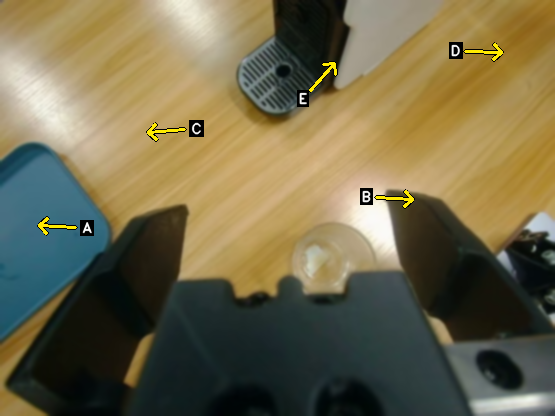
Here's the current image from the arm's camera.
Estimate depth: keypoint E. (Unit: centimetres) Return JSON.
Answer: {"value_cm": 27.3}
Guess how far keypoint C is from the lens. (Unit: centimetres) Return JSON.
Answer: {"value_cm": 31.3}
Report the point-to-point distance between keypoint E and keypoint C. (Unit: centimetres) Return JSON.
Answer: {"value_cm": 23.0}
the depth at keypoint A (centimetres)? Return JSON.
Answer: {"value_cm": 29.4}
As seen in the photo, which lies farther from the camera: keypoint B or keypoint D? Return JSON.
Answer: {"value": "keypoint D"}
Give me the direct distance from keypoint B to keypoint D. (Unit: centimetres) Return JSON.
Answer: {"value_cm": 40.9}
